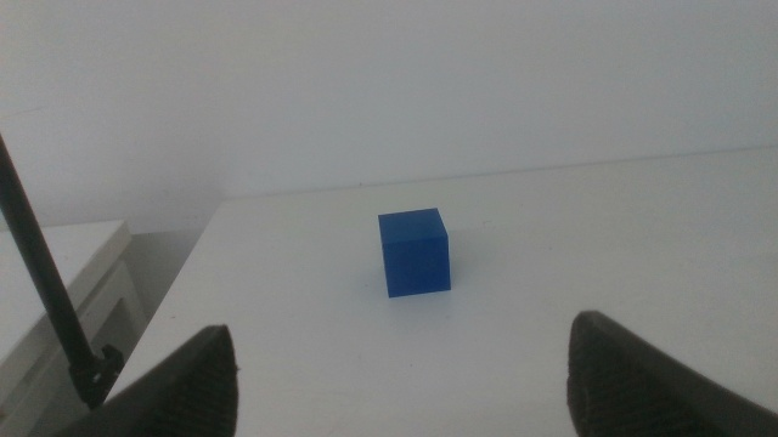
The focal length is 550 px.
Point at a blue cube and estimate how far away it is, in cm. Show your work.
Position in the image: (412, 253)
Edges: (411, 212), (420, 292)
Size in the image = √((420 − 411)² + (292 − 212)²) = 81 px
Physical size ≈ 6.6 cm
Distance = focal length × physical size / size in the image = 550 × 6.6 / 81 = 44.8 cm
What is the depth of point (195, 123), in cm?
60.5
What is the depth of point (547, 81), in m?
0.598
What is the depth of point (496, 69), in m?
0.589
